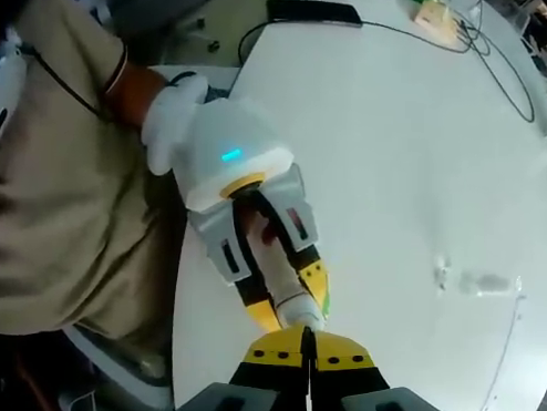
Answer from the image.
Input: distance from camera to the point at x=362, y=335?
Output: 22.2 centimetres
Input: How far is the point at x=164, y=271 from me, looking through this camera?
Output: 26.2 centimetres
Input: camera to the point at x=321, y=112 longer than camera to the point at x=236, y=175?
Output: yep
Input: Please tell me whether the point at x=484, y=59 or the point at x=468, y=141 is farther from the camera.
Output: the point at x=484, y=59
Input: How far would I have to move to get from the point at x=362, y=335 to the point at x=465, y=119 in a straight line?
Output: 39.0 centimetres
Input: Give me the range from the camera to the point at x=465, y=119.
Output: 29.0 centimetres
